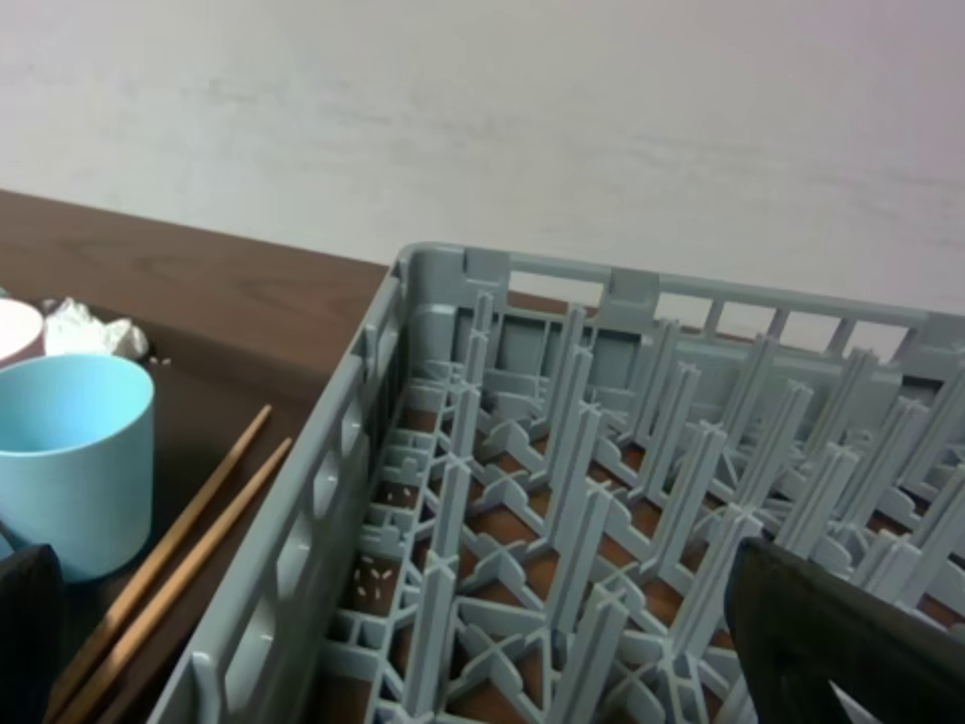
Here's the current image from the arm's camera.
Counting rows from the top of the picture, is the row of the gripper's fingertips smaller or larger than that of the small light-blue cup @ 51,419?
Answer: larger
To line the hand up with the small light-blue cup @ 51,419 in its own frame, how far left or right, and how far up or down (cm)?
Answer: left by 16.3; down by 8.1
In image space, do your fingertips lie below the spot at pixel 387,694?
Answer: no
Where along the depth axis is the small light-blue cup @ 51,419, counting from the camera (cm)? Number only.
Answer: 30.5
